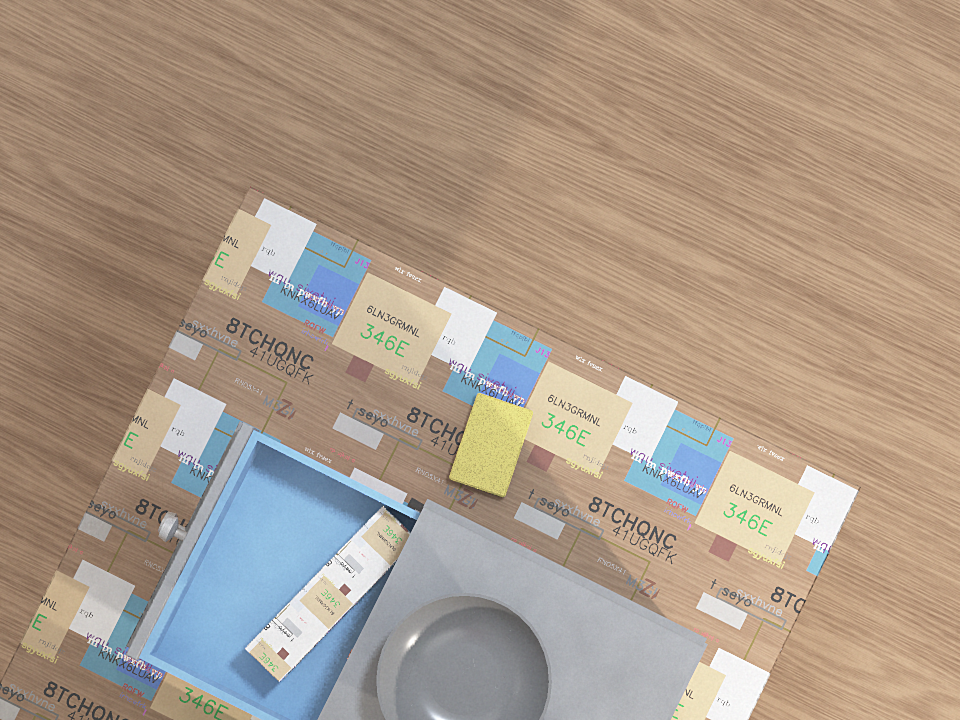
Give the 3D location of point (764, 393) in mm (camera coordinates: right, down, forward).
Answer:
(403, 47, 4028)

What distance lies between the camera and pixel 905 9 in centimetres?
406.7

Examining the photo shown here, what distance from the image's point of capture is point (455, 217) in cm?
404.6

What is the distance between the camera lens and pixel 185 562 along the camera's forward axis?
2.854m

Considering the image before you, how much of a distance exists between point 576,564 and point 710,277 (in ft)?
2.731

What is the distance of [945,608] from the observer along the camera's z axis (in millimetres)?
4007

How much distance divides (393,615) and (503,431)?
1.671ft

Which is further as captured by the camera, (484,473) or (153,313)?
(153,313)

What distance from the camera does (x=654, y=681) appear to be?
2833 millimetres

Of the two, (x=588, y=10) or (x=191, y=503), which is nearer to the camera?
(x=191, y=503)

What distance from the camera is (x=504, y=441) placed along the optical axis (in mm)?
3303

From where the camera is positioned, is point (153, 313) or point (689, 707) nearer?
point (689, 707)

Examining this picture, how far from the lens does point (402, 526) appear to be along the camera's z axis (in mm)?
2896

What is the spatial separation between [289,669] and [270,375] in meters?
0.539

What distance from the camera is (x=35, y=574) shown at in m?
4.010

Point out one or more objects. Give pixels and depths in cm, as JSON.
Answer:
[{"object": "bowl", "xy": [464, 663], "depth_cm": 283.1}]

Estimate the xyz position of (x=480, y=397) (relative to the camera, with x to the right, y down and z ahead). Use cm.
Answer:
(0.1, 4.4, 330.7)

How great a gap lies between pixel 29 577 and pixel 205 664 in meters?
1.141
